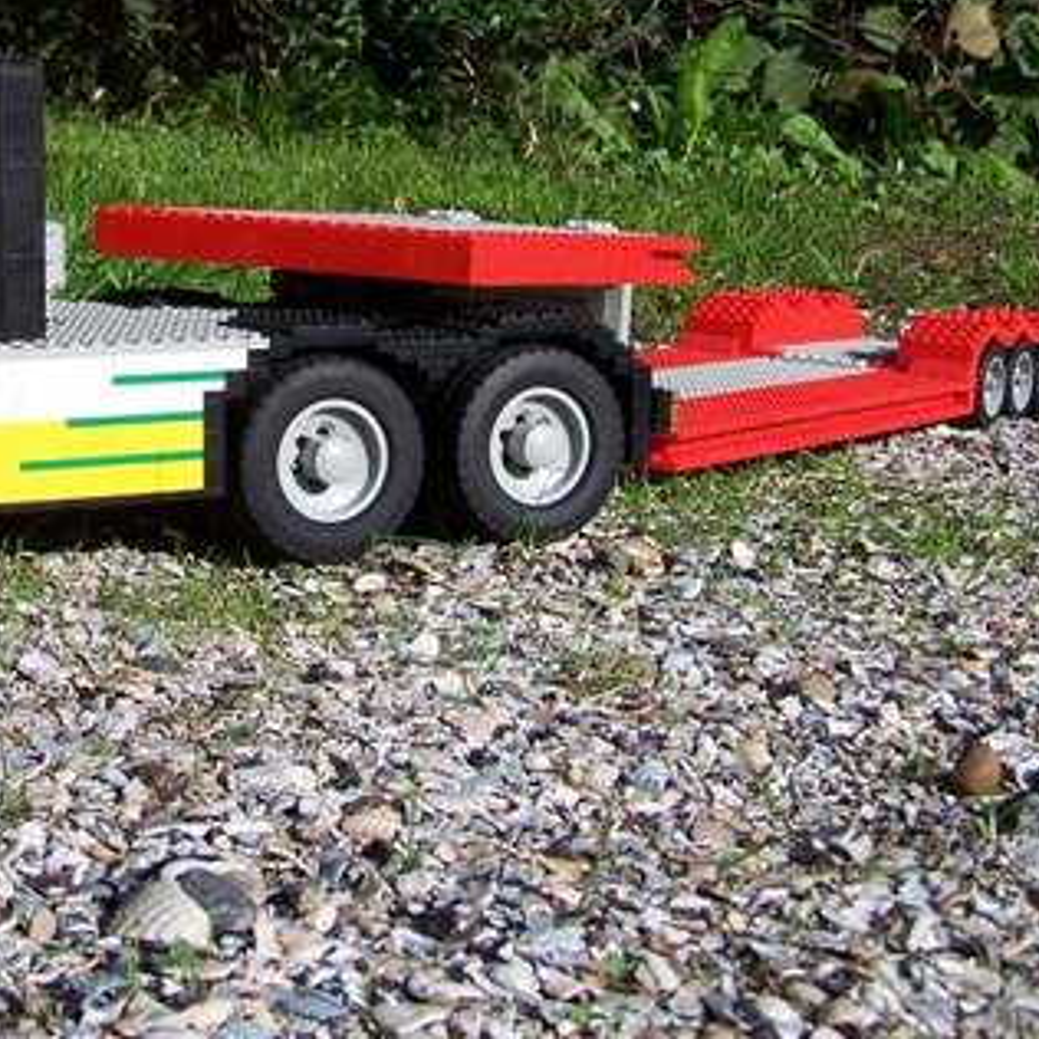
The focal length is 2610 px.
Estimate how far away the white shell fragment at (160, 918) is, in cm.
49.7
